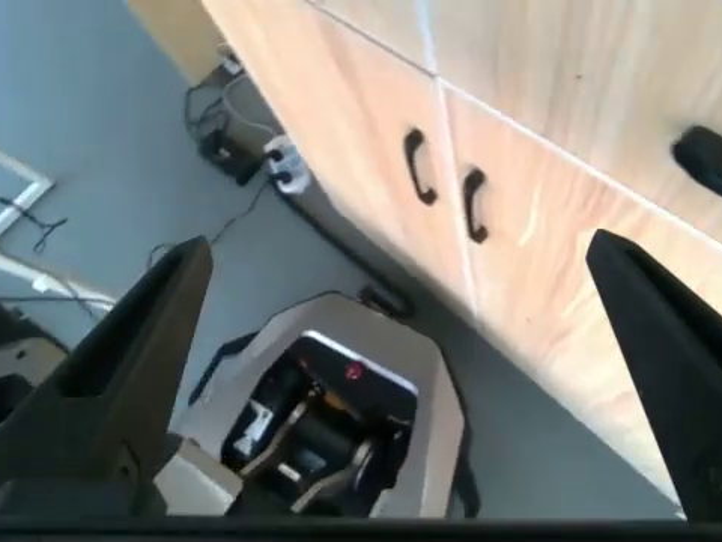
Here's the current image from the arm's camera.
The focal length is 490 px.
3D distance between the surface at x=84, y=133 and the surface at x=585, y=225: 5 feet
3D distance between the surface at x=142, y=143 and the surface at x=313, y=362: 3 feet
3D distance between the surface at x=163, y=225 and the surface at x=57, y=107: 2 feet
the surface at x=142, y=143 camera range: 5 feet
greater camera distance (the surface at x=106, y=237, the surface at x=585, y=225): The surface at x=106, y=237
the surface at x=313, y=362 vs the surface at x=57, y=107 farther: The surface at x=57, y=107
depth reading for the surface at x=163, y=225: 4 feet
